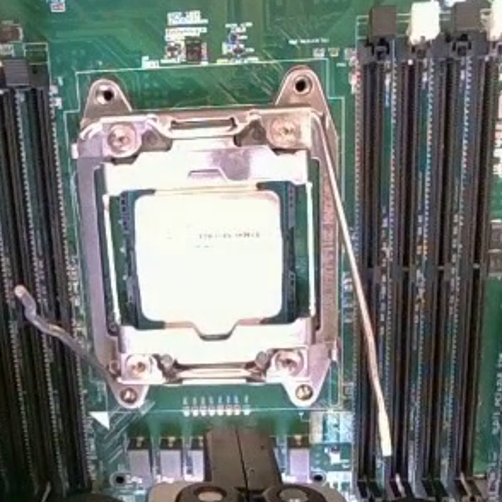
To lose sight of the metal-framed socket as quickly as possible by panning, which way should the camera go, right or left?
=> right
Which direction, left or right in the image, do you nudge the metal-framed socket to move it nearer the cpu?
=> right
